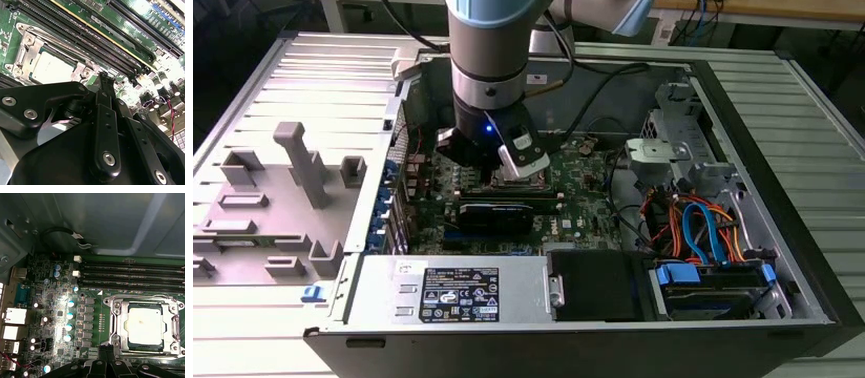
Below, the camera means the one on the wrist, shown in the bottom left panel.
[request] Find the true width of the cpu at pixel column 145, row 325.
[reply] Approximately 4.4 cm.
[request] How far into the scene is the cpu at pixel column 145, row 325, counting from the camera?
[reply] Approximately 18.2 cm.
